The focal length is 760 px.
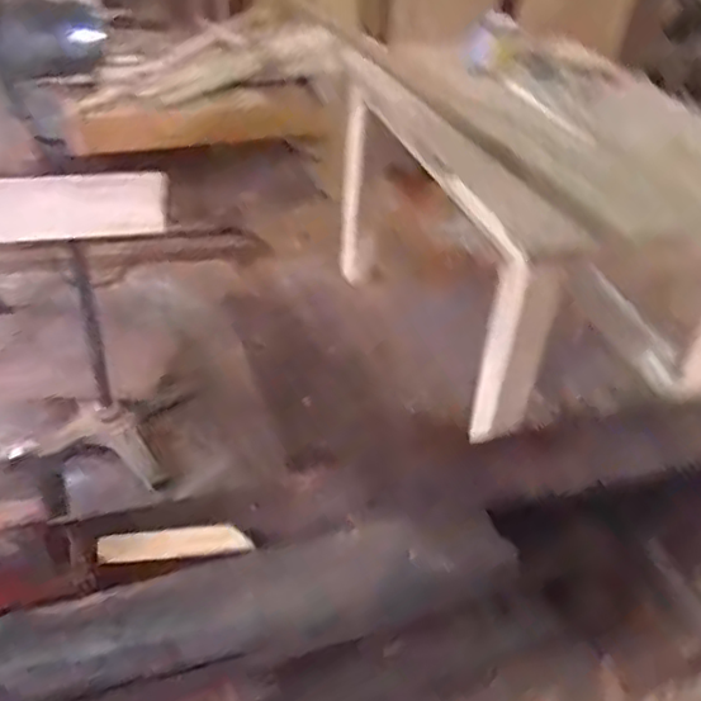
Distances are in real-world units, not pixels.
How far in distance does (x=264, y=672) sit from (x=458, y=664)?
1.271ft

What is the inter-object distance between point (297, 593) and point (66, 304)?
150.5 centimetres

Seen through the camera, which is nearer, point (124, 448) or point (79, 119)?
point (124, 448)

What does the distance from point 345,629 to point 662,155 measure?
4.695 ft

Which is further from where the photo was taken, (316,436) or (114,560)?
(316,436)

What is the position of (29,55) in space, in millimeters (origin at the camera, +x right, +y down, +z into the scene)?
(-652, -600, 1556)

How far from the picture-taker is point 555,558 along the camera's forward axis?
1656 mm

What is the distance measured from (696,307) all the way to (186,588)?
4.975ft

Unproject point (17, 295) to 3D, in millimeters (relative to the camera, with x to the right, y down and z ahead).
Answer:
(-1085, -177, 2484)

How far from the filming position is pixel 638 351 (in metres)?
2.24

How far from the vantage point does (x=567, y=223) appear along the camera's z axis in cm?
206.6

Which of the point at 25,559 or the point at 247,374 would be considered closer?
the point at 25,559

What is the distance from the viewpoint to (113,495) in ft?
5.97

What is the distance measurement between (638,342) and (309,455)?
1.01 meters

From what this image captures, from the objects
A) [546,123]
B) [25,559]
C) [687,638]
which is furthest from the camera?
[546,123]

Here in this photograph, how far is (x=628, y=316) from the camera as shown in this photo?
220.9 centimetres

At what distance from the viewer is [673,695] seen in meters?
1.61

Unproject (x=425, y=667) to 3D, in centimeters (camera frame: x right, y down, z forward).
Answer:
(14.8, 62.5, 149.8)

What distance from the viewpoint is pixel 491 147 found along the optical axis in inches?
80.26

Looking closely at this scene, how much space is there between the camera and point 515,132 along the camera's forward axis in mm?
2032

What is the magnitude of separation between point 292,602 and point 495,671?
45.1 centimetres

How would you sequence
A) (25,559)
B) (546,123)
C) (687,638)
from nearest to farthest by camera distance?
(25,559) → (687,638) → (546,123)

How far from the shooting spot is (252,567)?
4.836 ft
